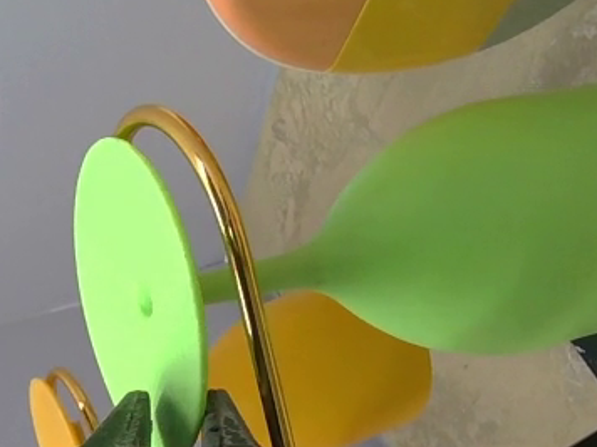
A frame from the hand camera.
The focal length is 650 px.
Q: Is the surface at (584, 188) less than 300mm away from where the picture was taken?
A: Yes.
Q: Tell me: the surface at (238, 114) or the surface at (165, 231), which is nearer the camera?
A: surface at (165, 231)
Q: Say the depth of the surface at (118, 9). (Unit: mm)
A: 480
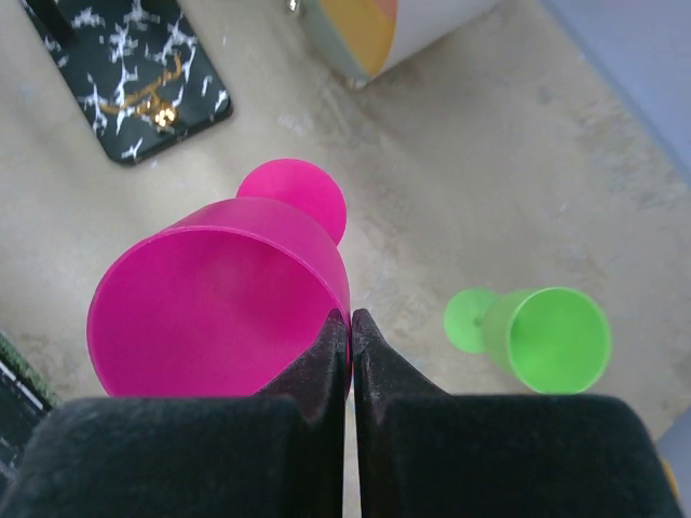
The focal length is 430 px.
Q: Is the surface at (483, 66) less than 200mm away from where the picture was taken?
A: No.
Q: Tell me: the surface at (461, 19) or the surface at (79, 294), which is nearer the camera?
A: surface at (461, 19)
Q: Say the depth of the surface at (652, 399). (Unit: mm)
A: 506
